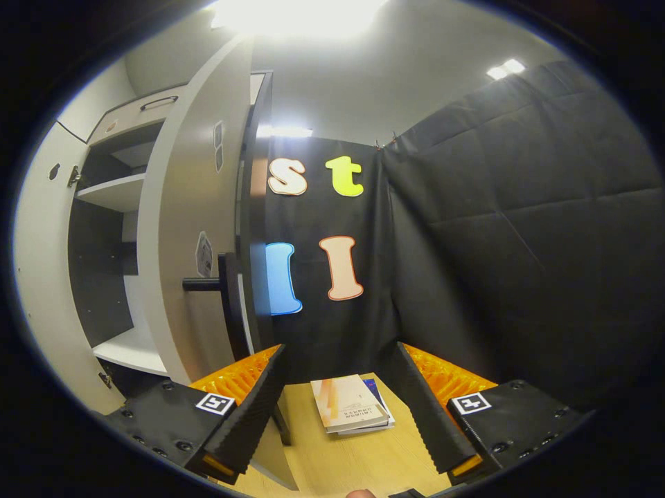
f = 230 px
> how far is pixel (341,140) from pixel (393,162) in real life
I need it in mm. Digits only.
379
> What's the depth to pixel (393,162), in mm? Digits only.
1041
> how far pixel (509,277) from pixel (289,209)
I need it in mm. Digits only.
885
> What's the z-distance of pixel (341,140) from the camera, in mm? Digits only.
1184
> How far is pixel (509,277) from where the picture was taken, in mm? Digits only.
530
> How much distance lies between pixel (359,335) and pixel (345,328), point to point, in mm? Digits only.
91
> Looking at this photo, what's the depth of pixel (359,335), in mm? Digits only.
958
